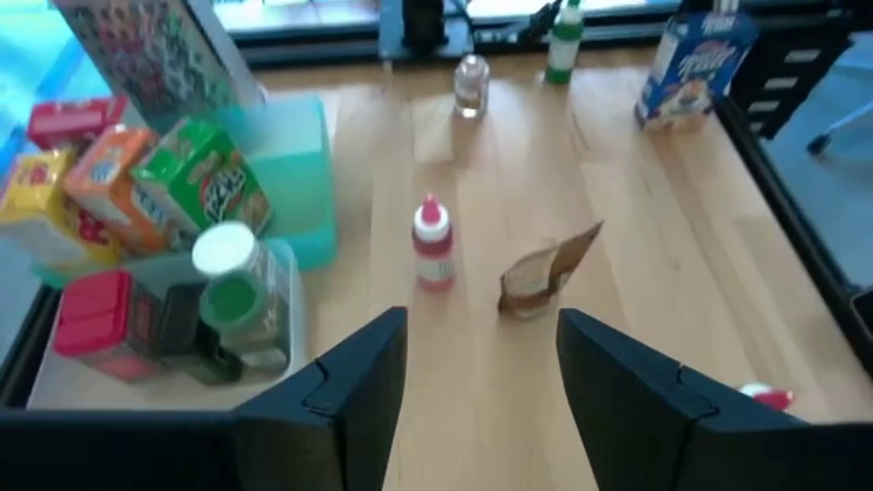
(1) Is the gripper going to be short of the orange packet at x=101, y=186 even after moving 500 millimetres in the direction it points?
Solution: No.
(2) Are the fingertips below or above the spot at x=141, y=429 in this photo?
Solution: Above.
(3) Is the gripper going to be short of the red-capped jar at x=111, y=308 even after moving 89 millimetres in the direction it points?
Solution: Yes.
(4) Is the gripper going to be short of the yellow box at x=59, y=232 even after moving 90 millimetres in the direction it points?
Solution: Yes.
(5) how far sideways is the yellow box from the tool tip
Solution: 301 millimetres to the left.
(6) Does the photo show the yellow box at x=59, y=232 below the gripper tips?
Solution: No.
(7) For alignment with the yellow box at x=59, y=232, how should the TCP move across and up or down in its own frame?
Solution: 301 millimetres to the left, 46 millimetres down.
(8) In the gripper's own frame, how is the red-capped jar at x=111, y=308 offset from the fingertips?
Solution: 256 millimetres to the left, 97 millimetres down, 193 millimetres forward.
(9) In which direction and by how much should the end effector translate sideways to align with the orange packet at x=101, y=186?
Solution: 270 millimetres to the left.
